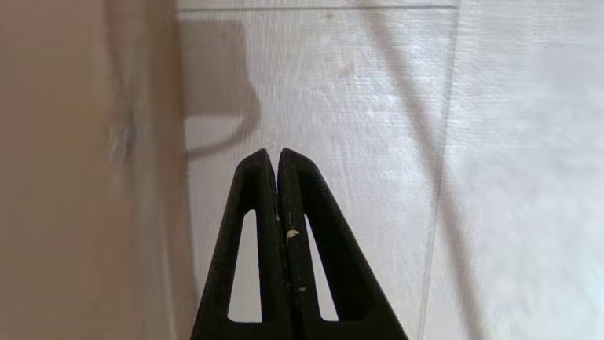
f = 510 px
Tell me the distance between the camera and pixel (x=138, y=229).
Answer: 21.5 centimetres
Tell me the distance between the camera and pixel (x=30, y=290).
Answer: 20.8 centimetres
Tell me the distance between the camera and pixel (x=534, y=249).
Answer: 37.9 centimetres
Tell me the distance between the camera and pixel (x=26, y=315).
Answer: 20.9 centimetres
Tell me the distance between the camera and pixel (x=91, y=225).
Answer: 20.9 centimetres
Tell me the distance between the camera and pixel (x=47, y=238).
Answer: 20.6 centimetres
I need to know if pixel (x=52, y=66) is closer than 13 centimetres to the camera. Reply YES or NO.
Answer: NO
Now find how far pixel (x=52, y=66) is from pixel (x=138, y=229).
Answer: 7.7 centimetres
